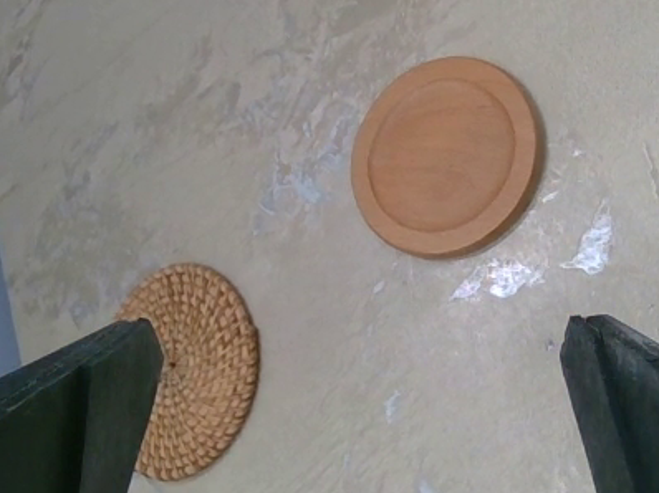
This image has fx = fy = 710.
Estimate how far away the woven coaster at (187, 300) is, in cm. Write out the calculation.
True size ≈ 10.2 cm
Opposite edges: (179, 264), (206, 466)
Apparent size = √((206 - 179)² + (466 - 264)²) = 204 px
Distance = focal length × true size / apparent size = 710 × 10.2 / 204 = 35.5 cm
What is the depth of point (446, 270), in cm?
30.4
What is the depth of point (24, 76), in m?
0.498
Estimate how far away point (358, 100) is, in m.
0.347
